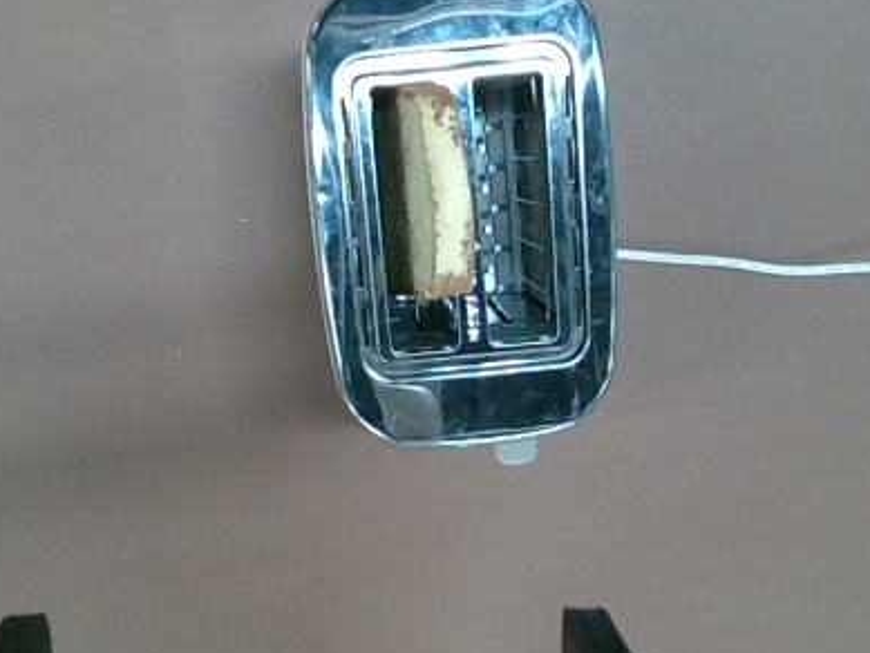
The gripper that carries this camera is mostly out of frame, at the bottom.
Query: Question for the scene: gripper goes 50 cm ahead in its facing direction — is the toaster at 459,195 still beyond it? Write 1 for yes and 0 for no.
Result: 0
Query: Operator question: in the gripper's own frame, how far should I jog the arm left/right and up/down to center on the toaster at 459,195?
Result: right by 5.7 cm, then up by 8.5 cm
